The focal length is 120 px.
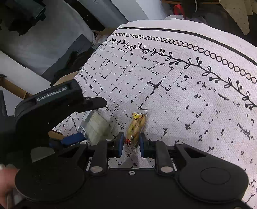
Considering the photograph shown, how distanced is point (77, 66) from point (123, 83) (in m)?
1.26

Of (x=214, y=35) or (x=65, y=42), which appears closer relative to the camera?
(x=214, y=35)

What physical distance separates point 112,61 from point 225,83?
0.26 m

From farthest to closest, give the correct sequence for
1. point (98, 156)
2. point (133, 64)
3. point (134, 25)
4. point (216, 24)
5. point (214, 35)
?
point (216, 24) → point (134, 25) → point (133, 64) → point (214, 35) → point (98, 156)

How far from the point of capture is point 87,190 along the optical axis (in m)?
0.04

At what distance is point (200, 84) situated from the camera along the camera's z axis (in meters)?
0.15

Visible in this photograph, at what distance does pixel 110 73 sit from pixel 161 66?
0.449 feet

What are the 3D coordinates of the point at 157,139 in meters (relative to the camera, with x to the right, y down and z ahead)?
(0.035, 0.046, 0.154)

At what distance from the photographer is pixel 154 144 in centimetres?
9.3

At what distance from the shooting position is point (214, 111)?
126mm

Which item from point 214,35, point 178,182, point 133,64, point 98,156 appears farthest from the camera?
point 133,64

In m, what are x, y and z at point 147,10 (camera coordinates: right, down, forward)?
(0.098, -0.598, 0.569)

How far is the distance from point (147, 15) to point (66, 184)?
0.83 m

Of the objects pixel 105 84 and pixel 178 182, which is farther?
pixel 105 84

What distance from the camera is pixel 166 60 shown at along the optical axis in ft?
0.65

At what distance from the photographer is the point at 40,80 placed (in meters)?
1.35

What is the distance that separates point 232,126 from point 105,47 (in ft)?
1.28

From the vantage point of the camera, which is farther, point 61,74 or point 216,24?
point 61,74

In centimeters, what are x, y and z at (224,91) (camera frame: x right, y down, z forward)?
(12.4, -1.8, 12.4)

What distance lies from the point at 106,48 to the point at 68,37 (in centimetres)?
162.0

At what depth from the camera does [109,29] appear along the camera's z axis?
4.281 ft

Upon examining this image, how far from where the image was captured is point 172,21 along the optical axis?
0.713 ft

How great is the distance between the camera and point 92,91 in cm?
29.6
